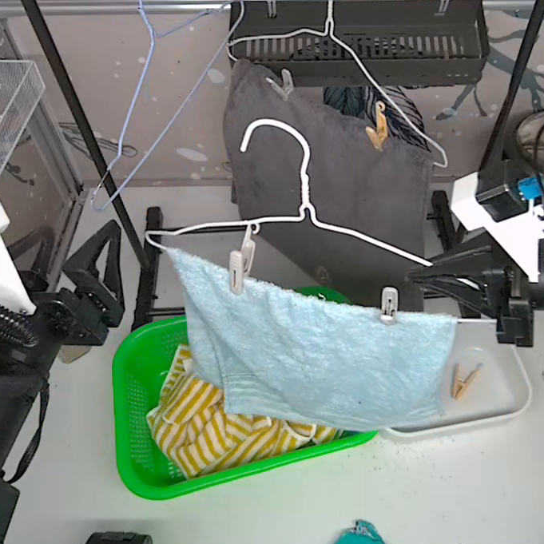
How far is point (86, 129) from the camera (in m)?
0.81
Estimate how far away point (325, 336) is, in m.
0.60
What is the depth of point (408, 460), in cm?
87.0
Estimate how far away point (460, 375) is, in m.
0.94
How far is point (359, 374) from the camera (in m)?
0.66
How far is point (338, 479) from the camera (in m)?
0.85
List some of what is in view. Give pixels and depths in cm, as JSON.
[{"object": "beige clothespin grey towel", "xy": [287, 88], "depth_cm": 81.7}]
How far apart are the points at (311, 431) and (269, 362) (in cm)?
20.7
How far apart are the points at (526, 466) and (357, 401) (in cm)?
34.4
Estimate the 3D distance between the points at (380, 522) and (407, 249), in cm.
50.2
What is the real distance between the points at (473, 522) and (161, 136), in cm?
67.7
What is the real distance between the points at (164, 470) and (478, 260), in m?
0.62
